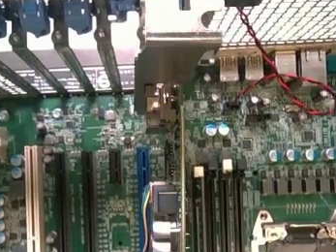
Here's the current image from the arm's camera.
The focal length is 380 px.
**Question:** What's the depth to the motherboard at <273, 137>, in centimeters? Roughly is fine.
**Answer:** 30 centimeters.

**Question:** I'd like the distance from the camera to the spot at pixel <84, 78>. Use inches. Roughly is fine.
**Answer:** 10 inches.

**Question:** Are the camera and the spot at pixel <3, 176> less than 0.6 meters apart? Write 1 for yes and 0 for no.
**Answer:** 1

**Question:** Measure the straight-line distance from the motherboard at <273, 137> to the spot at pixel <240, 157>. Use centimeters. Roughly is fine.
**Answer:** 3 centimeters.

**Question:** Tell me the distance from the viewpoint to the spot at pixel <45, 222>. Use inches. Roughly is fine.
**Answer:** 11 inches.

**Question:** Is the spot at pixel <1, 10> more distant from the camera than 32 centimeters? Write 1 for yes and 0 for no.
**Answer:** 0

